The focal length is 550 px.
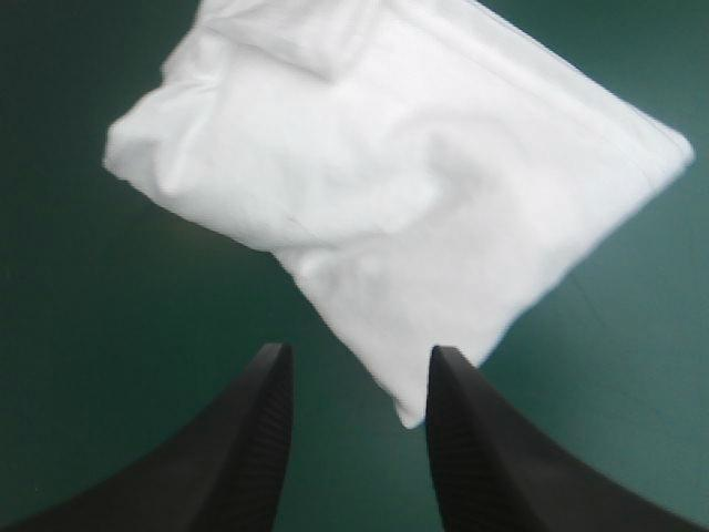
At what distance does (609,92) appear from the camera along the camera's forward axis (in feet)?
0.837

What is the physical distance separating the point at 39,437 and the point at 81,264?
10.0 cm

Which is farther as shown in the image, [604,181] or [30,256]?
[30,256]

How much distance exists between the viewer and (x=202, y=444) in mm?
79

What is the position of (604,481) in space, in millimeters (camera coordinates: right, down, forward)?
(32, 31, 72)

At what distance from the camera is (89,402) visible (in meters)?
0.309

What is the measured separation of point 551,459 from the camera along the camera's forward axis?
0.077m

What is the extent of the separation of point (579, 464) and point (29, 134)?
371mm

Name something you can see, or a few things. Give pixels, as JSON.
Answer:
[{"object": "T-shirt", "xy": [388, 188]}]

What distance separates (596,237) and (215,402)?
206 mm

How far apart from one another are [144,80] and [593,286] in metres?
0.272

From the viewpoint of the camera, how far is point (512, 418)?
88mm

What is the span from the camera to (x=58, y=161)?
1.111 feet

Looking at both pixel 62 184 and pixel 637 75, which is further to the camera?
pixel 62 184

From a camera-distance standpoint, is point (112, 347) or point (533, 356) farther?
point (112, 347)

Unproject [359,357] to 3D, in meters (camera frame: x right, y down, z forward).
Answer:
(0.003, 0.057, 0.267)

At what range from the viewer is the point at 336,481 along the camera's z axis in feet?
0.884

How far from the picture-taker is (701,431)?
23.2 centimetres
